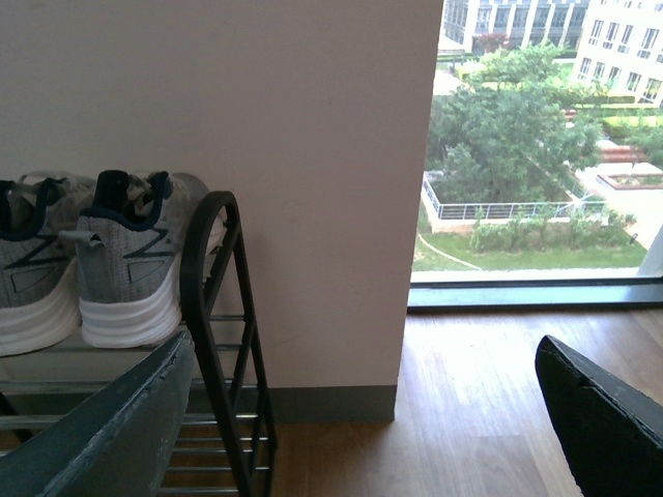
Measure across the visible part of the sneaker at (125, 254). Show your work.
Actual span ≈ 13.9 cm
Edge pixels: (106, 347), (141, 178)
Apparent span = √((141 − 106)² + (347 − 178)²) = 173 px
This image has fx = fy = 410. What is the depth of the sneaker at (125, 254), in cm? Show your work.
Distance from the camera = focal length × actual span / apparent span = 410 × 13.9 / 173 = 32.9 cm
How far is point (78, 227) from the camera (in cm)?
30.4
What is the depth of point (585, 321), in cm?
107.9
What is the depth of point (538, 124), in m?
0.882
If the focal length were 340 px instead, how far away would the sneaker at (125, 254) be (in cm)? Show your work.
Distance from the camera = focal length × actual span / apparent span = 340 × 13.9 / 173 = 27.3 cm
